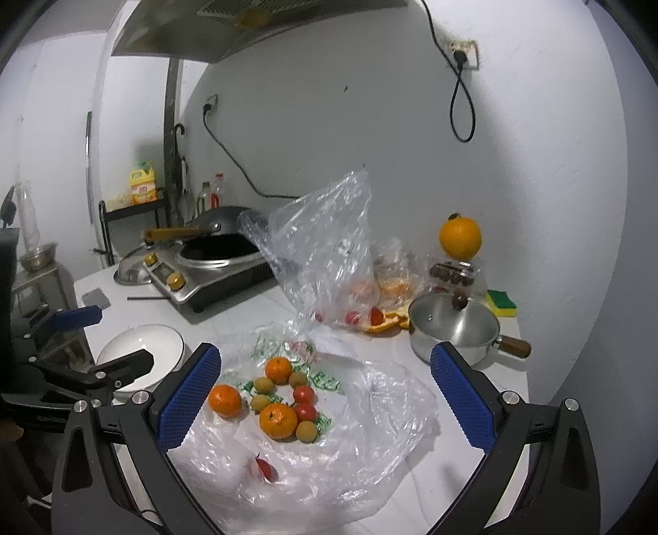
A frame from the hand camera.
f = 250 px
Camera-to-flattened plastic bag at (370, 445) range? Answer in a sentence.
Answer: From the lens, the flattened plastic bag at (370, 445) is about 8.7 inches away.
Camera-to-pixel (193, 282) range? Answer in a sentence.
Answer: From the lens, pixel (193, 282) is about 18.7 inches away.
Camera-to-pixel (265, 291) range? Answer in a sentence.
Answer: From the lens, pixel (265, 291) is about 24.0 inches away.
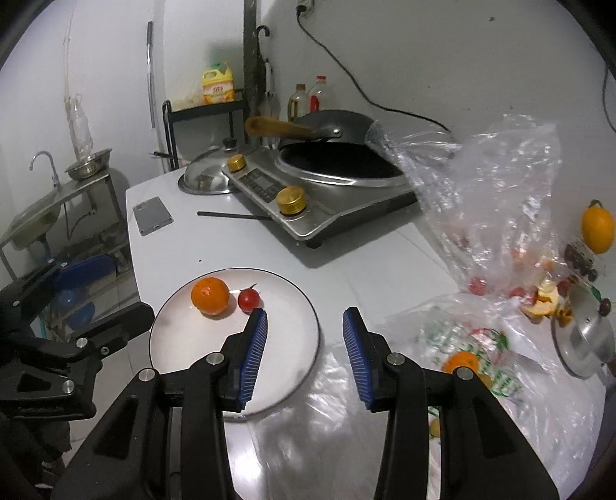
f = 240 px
Camera-to-black chopstick at (235, 216) range? Answer in a sentence.
Answer: From the lens, the black chopstick at (235, 216) is about 17.3 inches away.
Camera-to-steel lid at (204, 177) range? Answer in a sentence.
Answer: From the lens, the steel lid at (204, 177) is about 22.8 inches away.
Camera-to-pixel (382, 318) range? Answer in a sentence.
Answer: From the lens, pixel (382, 318) is about 10.4 inches away.
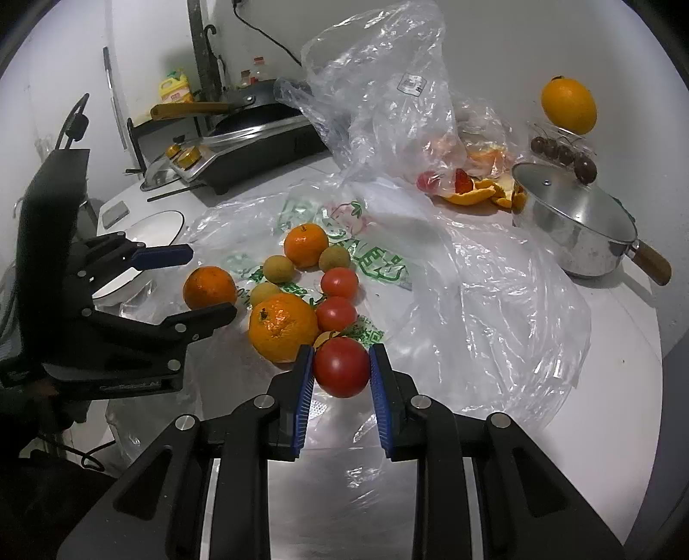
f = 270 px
Camera-to-pixel (462, 424) range? Answer in a sentence.
Answer: From the lens, pixel (462, 424) is about 2.7 inches away.
Camera-to-pixel (139, 141) range? Answer in a sentence.
Answer: From the lens, pixel (139, 141) is about 35.1 inches away.
Camera-to-red tomato at (341, 367) range? Answer in a sentence.
Answer: From the lens, the red tomato at (341, 367) is about 4.2 inches away.
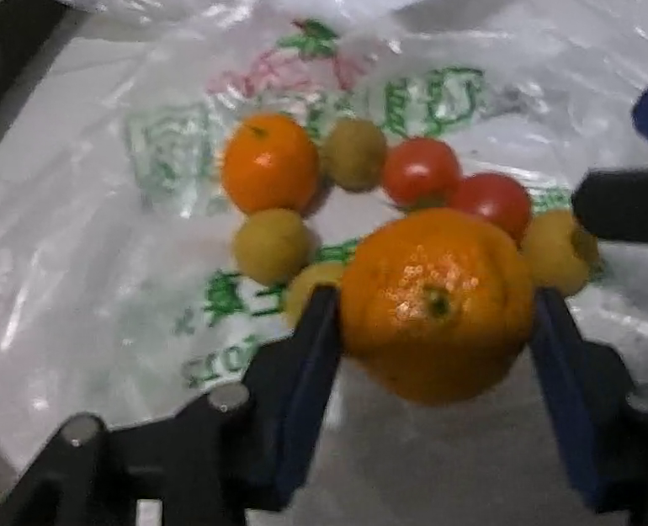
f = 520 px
Camera-to-printed plastic bag at (353, 101) range? Answer in a sentence.
Answer: From the lens, the printed plastic bag at (353, 101) is about 8.3 inches away.
Camera-to-pixel (367, 440) range? Answer in a sentence.
Answer: From the lens, pixel (367, 440) is about 5.8 inches away.
Camera-to-pixel (83, 256) range? Answer in a sentence.
Answer: From the lens, pixel (83, 256) is about 7.8 inches away.
